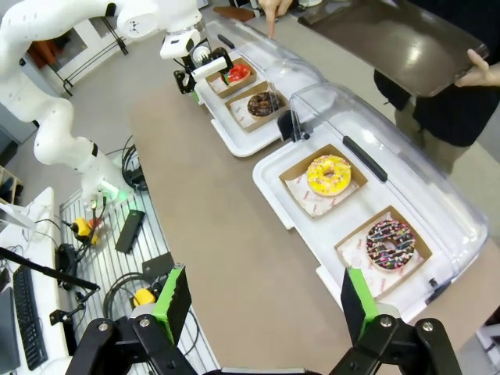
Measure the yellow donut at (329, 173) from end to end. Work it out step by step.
True size ≈ 9.4 cm
Endpoints: (313, 191), (344, 160)
Size in the image = √((344 − 313)² + (191 − 160)²) = 44 px
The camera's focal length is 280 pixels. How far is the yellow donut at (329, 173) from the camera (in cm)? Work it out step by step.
Distance = focal length × true size / size in the image = 280 × 9.4 / 44 = 59.8 cm
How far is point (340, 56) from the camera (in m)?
2.096
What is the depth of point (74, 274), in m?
0.836
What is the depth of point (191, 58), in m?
0.581
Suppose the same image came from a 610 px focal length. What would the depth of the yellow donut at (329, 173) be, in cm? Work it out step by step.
Distance = focal length × true size / size in the image = 610 × 9.4 / 44 = 130.3 cm
